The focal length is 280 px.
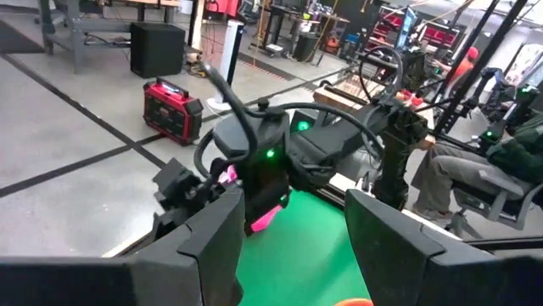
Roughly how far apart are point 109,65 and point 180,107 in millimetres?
1872

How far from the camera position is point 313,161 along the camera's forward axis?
0.34m

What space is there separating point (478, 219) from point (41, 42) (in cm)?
495.3

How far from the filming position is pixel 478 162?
1.72 meters

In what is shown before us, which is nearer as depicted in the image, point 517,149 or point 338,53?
point 517,149

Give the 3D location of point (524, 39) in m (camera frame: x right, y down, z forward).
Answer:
(3.432, -1.576, 3.715)

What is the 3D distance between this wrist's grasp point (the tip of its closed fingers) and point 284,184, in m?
0.22

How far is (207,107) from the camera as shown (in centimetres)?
307.7

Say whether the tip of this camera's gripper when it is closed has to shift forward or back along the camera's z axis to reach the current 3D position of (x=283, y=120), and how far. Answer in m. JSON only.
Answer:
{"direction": "forward", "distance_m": 0.175}

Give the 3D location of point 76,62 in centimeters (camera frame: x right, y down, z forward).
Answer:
(-212.0, -100.1, 293.4)

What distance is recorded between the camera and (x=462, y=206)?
6.305ft

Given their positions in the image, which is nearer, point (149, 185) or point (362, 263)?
point (362, 263)

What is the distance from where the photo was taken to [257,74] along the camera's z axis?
447.8 centimetres

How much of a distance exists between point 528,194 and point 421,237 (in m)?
2.14

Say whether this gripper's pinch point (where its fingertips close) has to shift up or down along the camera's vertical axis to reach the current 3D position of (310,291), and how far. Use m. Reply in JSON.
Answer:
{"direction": "down", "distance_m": 0.250}

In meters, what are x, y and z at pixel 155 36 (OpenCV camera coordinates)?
(-1.339, -1.357, 3.110)

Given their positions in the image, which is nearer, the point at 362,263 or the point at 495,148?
the point at 362,263

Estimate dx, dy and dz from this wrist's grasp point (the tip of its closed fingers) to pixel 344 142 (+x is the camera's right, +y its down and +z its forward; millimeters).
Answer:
(88, -37, 266)

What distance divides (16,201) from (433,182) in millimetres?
2564

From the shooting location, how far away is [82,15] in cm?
291.5

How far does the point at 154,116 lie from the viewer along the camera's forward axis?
2343mm

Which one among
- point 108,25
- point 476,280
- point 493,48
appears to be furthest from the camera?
point 108,25

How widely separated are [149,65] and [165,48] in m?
0.28

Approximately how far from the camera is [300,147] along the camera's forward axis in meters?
0.35

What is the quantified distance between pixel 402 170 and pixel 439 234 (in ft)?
1.89

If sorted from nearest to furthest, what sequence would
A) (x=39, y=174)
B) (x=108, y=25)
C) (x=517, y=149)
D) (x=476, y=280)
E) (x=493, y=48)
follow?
(x=476, y=280)
(x=493, y=48)
(x=517, y=149)
(x=39, y=174)
(x=108, y=25)

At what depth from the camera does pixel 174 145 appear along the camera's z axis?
2.30 metres
